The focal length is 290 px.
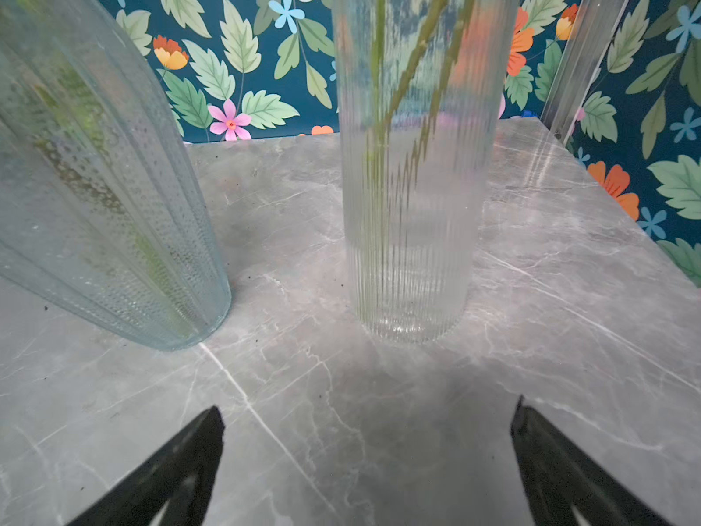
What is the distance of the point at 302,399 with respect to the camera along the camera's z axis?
0.612 ft

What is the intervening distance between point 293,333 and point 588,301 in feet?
0.705

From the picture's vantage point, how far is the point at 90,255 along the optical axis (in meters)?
0.132

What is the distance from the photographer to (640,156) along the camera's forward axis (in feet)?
0.997

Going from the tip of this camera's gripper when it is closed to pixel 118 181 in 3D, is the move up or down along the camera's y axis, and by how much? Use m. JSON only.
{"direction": "up", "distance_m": 0.079}

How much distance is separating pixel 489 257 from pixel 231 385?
0.700ft

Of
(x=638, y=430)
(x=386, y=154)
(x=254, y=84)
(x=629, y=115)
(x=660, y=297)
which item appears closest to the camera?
(x=386, y=154)

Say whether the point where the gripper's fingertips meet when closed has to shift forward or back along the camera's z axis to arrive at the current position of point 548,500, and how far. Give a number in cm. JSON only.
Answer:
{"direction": "back", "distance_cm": 1.7}

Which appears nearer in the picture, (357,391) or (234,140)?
(357,391)

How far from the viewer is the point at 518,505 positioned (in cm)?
14.4

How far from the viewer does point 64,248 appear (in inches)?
4.98

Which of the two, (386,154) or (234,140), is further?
(234,140)

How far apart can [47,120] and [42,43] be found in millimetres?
22

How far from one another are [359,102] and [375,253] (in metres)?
0.073

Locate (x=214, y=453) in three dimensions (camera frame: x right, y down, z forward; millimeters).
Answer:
(-40, 54, 93)

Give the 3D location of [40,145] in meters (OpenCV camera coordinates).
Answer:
(-0.102, -0.036, 0.103)

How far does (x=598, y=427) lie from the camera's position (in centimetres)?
15.9

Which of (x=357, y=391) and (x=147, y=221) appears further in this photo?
(x=357, y=391)

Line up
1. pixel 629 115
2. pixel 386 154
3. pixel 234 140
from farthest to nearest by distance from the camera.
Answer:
pixel 234 140 > pixel 629 115 > pixel 386 154

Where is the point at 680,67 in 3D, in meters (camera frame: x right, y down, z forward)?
(0.312, -0.174, 0.255)

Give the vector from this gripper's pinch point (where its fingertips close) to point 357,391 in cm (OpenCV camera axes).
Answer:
(0.1, 2.7, 9.0)

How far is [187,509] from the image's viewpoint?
83mm

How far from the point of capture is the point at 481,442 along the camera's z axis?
16.2 centimetres

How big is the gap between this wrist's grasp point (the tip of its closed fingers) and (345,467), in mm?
86

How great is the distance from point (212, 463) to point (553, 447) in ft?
0.312

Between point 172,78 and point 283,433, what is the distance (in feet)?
1.426

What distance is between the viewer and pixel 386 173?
0.138m
